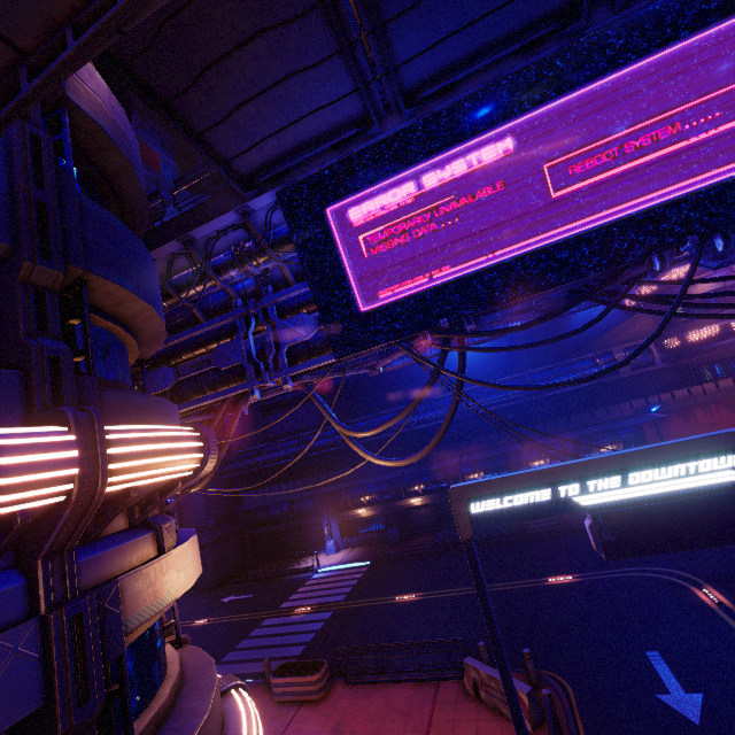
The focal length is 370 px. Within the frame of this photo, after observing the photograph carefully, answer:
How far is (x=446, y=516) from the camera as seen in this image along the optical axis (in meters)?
30.3

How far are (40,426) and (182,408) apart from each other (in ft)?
24.8

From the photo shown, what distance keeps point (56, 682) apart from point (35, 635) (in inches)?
18.4

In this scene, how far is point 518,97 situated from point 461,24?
1.71 m

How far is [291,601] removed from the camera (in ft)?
78.6

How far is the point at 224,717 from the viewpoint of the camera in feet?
20.2

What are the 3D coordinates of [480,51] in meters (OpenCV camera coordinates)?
(2.31, -6.45, 7.49)

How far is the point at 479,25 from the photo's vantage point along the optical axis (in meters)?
7.07

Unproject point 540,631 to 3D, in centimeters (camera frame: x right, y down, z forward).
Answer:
(678, 1033, 1441)

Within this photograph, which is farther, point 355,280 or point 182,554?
point 355,280

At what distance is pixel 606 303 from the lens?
29.1 feet

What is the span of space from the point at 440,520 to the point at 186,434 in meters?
29.0

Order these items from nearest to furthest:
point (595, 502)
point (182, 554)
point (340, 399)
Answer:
point (182, 554), point (595, 502), point (340, 399)

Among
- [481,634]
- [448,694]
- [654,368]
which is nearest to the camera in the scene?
[448,694]

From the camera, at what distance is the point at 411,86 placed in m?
7.89

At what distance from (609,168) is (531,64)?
256 cm

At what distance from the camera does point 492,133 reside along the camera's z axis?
7656mm

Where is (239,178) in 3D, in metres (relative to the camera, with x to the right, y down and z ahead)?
(-3.18, -4.70, 9.14)

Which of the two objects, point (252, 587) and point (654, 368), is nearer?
point (654, 368)

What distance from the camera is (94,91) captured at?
21.0ft

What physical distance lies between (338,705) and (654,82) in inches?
757

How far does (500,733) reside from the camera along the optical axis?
10.1m

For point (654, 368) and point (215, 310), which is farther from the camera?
point (654, 368)
